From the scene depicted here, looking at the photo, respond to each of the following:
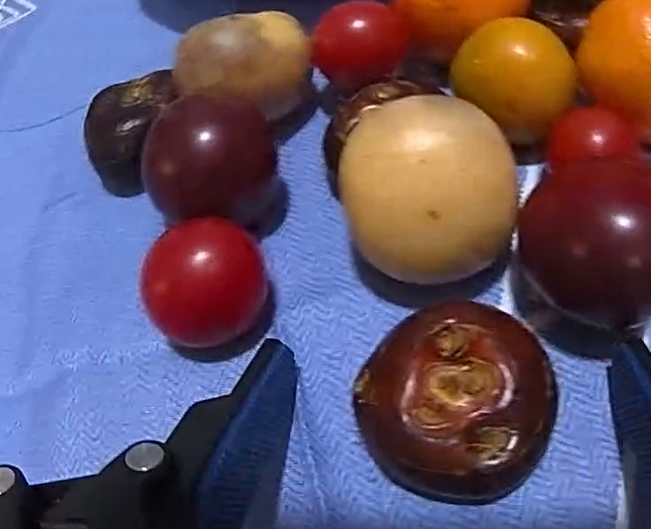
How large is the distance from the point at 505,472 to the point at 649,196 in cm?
6.3

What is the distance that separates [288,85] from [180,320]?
0.260 feet

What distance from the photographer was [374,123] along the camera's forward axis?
11.8 cm

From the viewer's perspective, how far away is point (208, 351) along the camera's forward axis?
0.458 feet

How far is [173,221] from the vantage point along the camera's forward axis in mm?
145

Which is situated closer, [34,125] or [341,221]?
[341,221]

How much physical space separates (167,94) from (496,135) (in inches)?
4.52

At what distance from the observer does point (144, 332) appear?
0.147 metres

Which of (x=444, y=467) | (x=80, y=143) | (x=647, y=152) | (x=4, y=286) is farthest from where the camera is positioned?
(x=80, y=143)

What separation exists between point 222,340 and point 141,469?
0.189ft

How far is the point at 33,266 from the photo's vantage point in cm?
17.1

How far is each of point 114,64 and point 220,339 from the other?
6.51 inches

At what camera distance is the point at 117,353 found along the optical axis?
0.145 metres

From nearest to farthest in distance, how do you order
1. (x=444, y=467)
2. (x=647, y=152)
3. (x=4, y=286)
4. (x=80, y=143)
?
(x=444, y=467), (x=647, y=152), (x=4, y=286), (x=80, y=143)

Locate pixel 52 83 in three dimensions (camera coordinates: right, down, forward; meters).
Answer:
(-0.140, -0.083, 0.235)

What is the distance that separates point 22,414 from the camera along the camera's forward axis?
14.0cm

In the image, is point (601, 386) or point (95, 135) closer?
point (601, 386)

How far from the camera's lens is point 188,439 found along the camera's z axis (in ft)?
0.276

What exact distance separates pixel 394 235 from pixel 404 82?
2.22 inches

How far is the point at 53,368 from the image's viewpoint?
0.481ft

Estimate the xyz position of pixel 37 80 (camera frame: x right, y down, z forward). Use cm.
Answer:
(-15.4, -8.8, 24.2)

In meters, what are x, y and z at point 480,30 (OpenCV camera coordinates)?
(0.042, -0.067, 0.140)

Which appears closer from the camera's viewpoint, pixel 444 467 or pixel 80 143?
pixel 444 467
